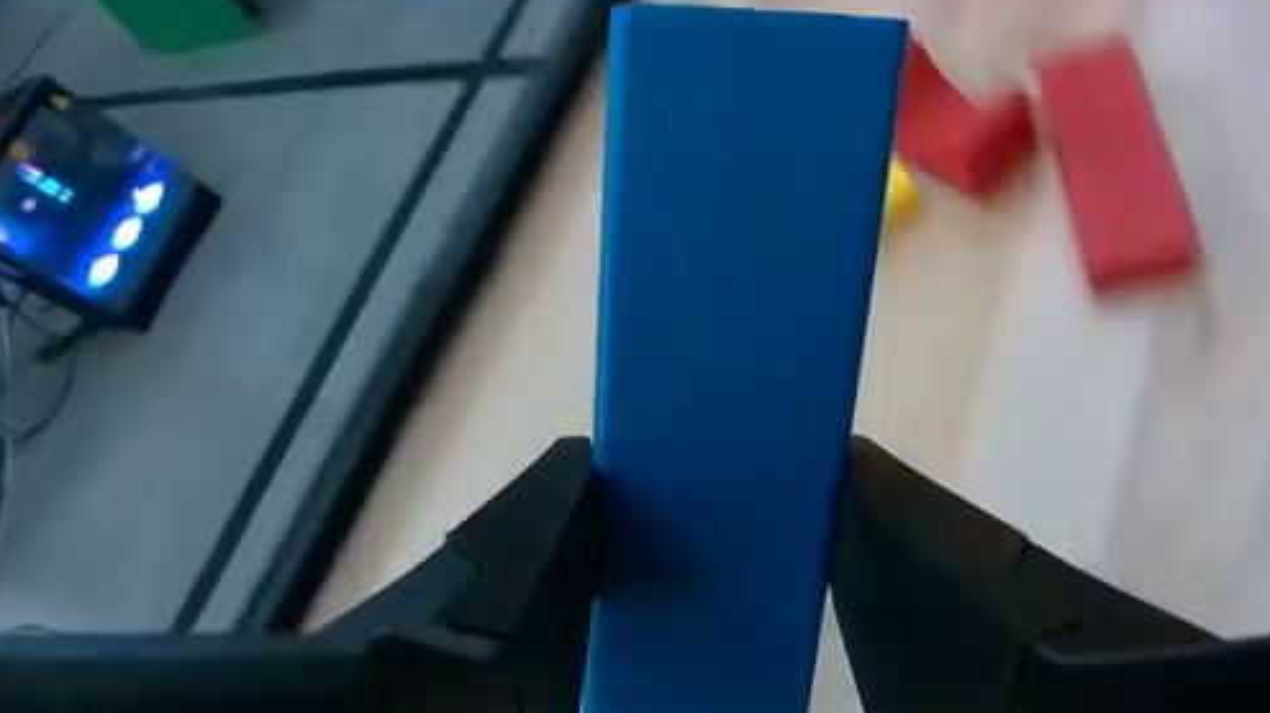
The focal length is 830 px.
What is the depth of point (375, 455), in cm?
36.7
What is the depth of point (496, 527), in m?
0.077
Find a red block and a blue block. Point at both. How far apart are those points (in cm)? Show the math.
Red block: at (1125, 188), depth ≈ 25.6 cm
Blue block: at (753, 93), depth ≈ 8.2 cm
Gap in the image plane ≈ 14.1 cm
Depth gap = 25.6 − 8.2 = 17.4 cm
Straight-line distance = √(gap in the image plane² + depth gap²) = √(14.1² + 17.4²) = 22.4 cm
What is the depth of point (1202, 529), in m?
0.215
